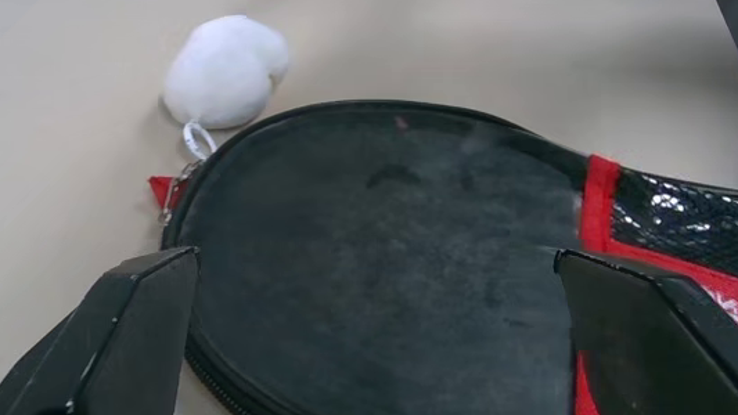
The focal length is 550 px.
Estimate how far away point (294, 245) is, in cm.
20.6
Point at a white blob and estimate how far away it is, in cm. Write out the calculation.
Pixel: (229, 68)
Edge pixels: (200, 125), (252, 21)
Size in pixels = √((252 - 200)² + (125 - 21)²) = 116 px
True size ≈ 5.9 cm
Depth = focal length · true size / size in pixels = 550 · 5.9 / 116 = 28.0 cm
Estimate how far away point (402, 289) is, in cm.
19.2
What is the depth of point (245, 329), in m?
0.180
